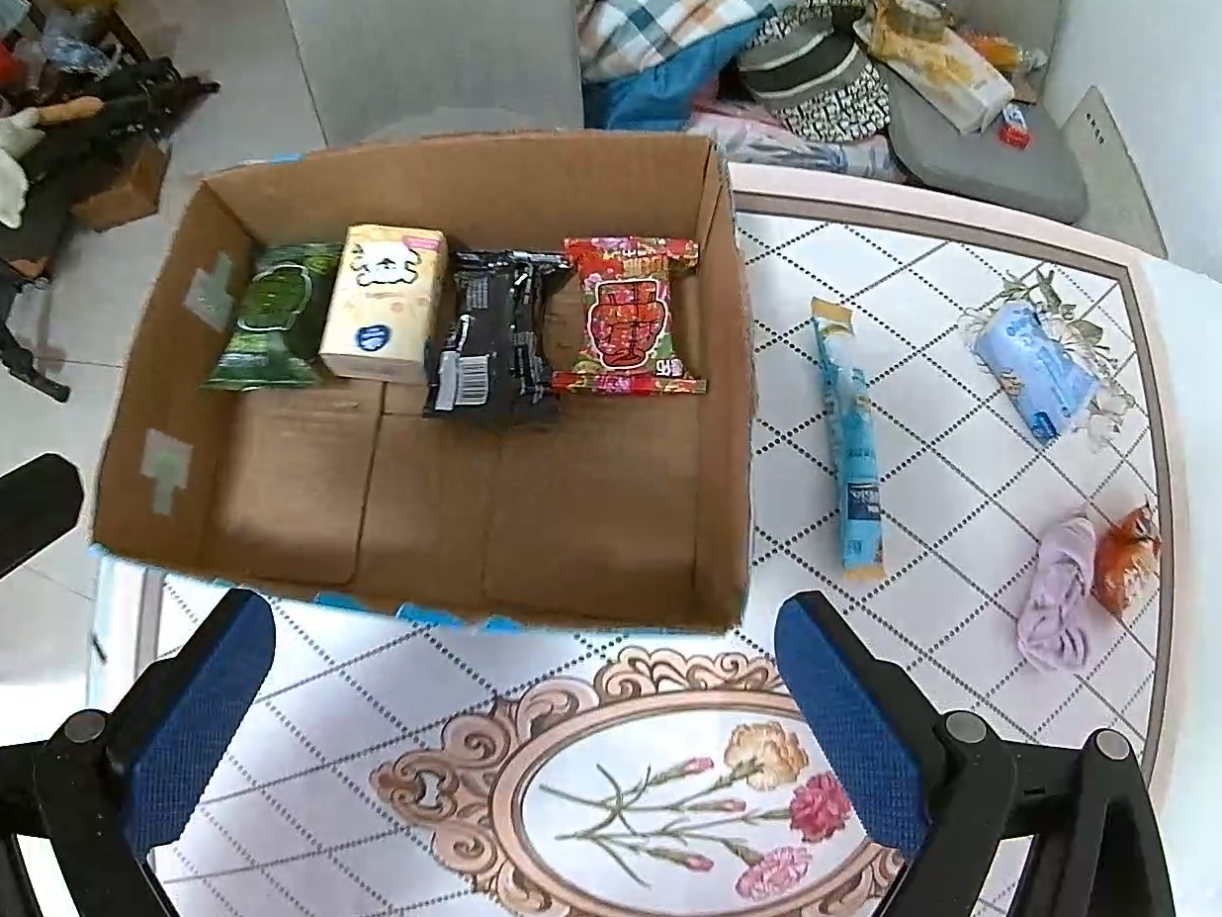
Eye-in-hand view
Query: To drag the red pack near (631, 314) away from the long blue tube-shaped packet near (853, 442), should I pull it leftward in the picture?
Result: Yes
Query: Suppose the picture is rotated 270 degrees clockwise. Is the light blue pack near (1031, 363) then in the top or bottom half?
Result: Top
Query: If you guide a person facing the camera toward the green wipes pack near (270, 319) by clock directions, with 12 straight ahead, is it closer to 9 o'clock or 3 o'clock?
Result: 3 o'clock
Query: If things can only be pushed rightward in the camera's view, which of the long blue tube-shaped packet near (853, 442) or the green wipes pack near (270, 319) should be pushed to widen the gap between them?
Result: The long blue tube-shaped packet
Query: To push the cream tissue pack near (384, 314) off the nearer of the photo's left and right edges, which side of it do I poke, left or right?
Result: Right
